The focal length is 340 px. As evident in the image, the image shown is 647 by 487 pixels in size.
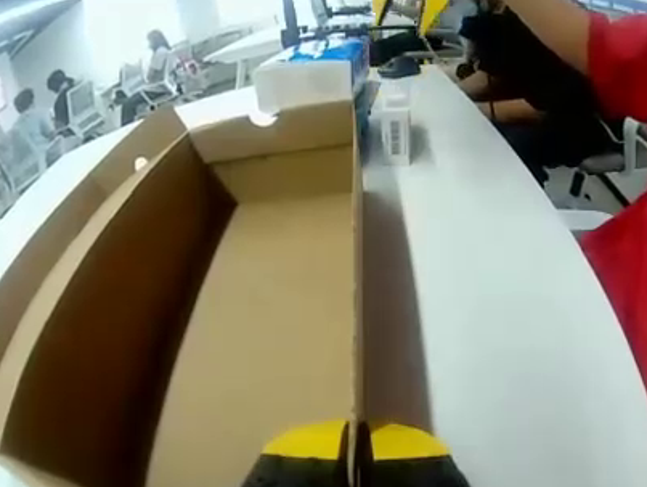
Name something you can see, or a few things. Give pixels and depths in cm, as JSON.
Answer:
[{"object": "blue soft tissue pack", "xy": [333, 49], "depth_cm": 32.0}, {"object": "white table", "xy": [501, 335], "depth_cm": 18.1}, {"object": "small white carton", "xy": [398, 137], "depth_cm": 33.3}, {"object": "brown cardboard shoe box", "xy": [260, 319], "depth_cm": 22.2}]

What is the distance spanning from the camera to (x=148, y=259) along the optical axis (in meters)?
0.227

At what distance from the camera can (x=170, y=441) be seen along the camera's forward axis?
163mm

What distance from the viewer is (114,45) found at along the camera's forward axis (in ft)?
10.949

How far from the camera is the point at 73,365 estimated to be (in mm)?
140

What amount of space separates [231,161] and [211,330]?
16.0cm

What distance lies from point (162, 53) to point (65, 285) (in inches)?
167.01

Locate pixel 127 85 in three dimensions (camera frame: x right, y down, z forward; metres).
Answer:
(-2.483, -2.034, 3.426)

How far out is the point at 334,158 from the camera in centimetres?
29.7

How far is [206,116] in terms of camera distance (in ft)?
2.109

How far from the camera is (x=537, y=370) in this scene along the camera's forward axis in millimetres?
158

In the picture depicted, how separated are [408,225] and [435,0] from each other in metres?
0.203

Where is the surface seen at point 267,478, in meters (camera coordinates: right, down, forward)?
(-0.015, 0.057, 0.068)

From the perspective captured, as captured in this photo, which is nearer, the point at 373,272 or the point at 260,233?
the point at 373,272

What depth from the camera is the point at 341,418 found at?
161 mm

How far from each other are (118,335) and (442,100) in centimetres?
52.8

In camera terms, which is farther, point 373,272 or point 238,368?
point 373,272

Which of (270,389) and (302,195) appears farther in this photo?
(302,195)
